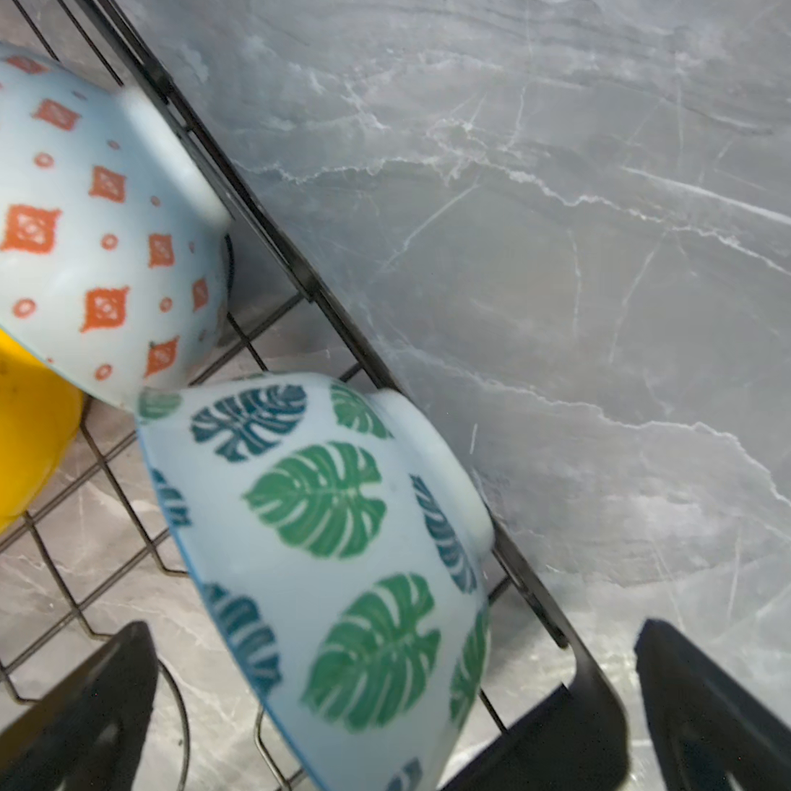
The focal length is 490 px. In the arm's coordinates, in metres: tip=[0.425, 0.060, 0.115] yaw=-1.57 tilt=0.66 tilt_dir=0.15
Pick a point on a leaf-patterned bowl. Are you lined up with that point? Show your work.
Leaf-patterned bowl: at (327, 516)
Where the gripper would land if lowered straight down: (400, 649)
Offset right in the image ≈ -0.013 m
Offset up in the image ≈ 0.024 m
Image right, in the arm's axes = (cos(yaw), sin(yaw)) = (cos(-1.57), sin(-1.57)) = (0.001, -1.000)
Image up, in the arm's axes = (-sin(yaw), cos(yaw)) = (1.000, 0.001)
Move = offset right × image right + offset up × image up = -0.013 × (0.001, -1.000) + 0.024 × (1.000, 0.001) = (0.024, 0.013) m
Target = tip + move = (0.425, 0.060) + (0.024, 0.013) = (0.449, 0.073) m
Distance to move = √(0.024² + 0.013²) = 0.027 m
Lined up (within 0.02 m)? 0.027 ≥ 0.02, so no
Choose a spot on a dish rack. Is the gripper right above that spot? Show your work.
Dish rack: at (553, 766)
Where the gripper would land if lowered straight down: (400, 649)
Offset right in the image ≈ 0.038 m
Offset up in the image ≈ -0.046 m
Image right, in the arm's axes = (cos(yaw), sin(yaw)) = (cos(-1.57), sin(-1.57)) = (0.001, -1.000)
Image up, in the arm's axes = (-sin(yaw), cos(yaw)) = (1.000, 0.001)
Move = offset right × image right + offset up × image up = 0.038 × (0.001, -1.000) + (-0.046) × (1.000, 0.001) = (-0.046, -0.038) m
Target = tip + move = (0.425, 0.060) + (-0.046, -0.038) = (0.379, 0.022) m
Distance to move = √((-0.046)² + (-0.038)²) = 0.060 m
Lined up (within 0.02 m)? 0.060 ≥ 0.02, so no
